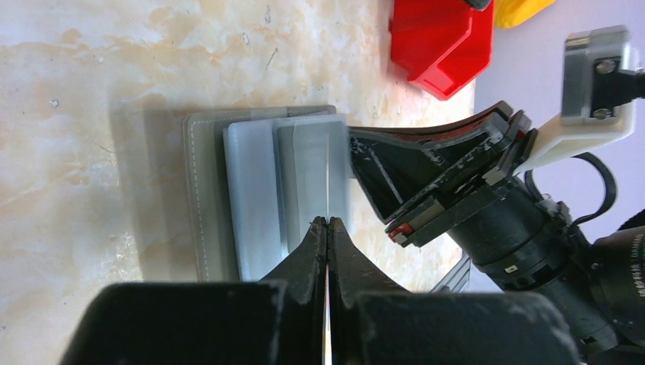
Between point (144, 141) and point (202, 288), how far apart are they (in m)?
0.138

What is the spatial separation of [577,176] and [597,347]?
59.5cm

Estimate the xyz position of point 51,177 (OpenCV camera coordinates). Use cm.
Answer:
(-10.4, -0.2, 12.2)

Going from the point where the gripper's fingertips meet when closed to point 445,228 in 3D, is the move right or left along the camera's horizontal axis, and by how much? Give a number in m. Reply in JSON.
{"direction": "right", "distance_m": 0.071}

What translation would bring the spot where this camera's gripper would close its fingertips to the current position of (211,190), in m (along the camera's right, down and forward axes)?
(-0.064, -0.015, 0.030)

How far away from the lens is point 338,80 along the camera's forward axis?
0.886ft

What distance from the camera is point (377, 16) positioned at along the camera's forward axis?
31.5 cm

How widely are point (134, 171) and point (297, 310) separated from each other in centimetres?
13.4

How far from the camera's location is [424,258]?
50.9 centimetres

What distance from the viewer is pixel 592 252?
171mm

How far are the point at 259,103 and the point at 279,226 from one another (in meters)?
0.079

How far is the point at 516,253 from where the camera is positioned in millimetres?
189

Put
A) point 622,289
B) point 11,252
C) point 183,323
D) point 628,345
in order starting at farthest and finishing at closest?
point 628,345
point 622,289
point 11,252
point 183,323

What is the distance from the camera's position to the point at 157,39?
0.149 m

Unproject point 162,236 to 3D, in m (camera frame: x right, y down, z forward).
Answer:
(-0.081, 0.027, 0.160)

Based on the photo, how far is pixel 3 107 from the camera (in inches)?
4.31

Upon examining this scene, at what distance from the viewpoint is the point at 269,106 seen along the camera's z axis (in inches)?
8.26

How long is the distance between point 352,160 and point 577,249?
15.1 centimetres

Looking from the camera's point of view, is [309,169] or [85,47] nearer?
[85,47]

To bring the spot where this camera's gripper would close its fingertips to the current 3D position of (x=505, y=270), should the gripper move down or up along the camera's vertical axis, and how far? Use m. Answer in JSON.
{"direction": "down", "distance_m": 0.033}

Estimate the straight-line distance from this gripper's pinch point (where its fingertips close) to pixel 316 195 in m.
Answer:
0.077

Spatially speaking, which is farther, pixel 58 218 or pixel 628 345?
pixel 628 345

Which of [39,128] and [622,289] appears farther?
[622,289]

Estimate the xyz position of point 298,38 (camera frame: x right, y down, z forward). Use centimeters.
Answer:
(-2.0, -10.0, 22.7)

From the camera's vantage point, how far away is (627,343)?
175mm

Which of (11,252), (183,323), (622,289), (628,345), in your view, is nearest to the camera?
(183,323)

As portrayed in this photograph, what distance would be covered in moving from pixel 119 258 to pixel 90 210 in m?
0.025
